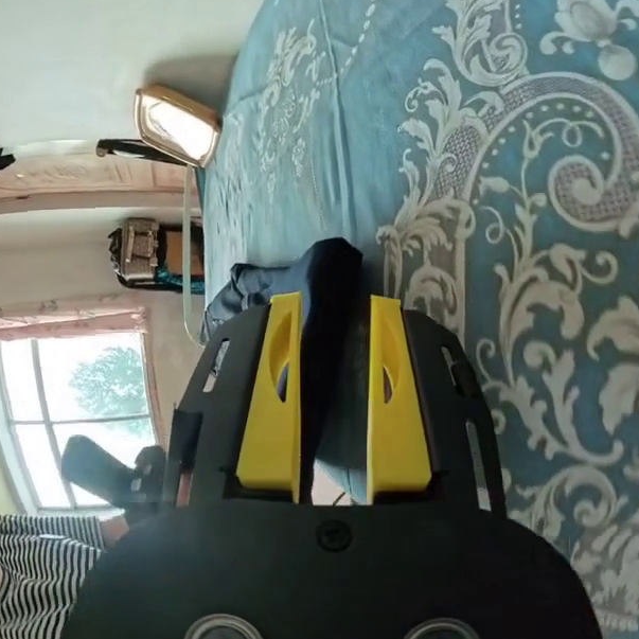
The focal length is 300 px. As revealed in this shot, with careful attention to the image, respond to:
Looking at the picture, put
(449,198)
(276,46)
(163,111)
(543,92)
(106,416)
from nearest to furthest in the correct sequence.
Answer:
(543,92)
(449,198)
(276,46)
(163,111)
(106,416)

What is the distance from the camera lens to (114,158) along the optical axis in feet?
4.64

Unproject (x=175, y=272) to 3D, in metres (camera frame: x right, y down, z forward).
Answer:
(-1.396, -0.438, 2.671)

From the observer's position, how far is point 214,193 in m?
1.06

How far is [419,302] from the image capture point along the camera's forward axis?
188 millimetres

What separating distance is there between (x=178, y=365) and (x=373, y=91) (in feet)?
12.42

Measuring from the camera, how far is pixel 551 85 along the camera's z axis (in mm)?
87

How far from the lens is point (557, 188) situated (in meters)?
0.10

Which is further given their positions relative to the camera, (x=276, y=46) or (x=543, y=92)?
(x=276, y=46)

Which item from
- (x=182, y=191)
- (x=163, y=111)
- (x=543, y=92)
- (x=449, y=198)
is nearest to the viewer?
(x=543, y=92)

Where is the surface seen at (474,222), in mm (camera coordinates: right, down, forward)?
(85, -53, 145)

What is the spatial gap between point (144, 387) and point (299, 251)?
153.12 inches

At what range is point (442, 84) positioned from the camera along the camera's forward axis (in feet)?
0.48

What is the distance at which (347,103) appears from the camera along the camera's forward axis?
9.71 inches

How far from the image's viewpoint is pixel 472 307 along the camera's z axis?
150 millimetres

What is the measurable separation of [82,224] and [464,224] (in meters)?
3.26

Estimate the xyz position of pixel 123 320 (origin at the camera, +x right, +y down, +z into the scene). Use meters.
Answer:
(-2.304, 0.030, 3.079)

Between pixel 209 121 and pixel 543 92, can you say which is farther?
pixel 209 121

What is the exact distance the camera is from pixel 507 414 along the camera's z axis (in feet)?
0.42

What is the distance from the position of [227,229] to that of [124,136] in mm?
942

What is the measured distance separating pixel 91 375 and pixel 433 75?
4268mm

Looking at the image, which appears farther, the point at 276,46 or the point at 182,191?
the point at 182,191

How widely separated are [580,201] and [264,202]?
1.599ft
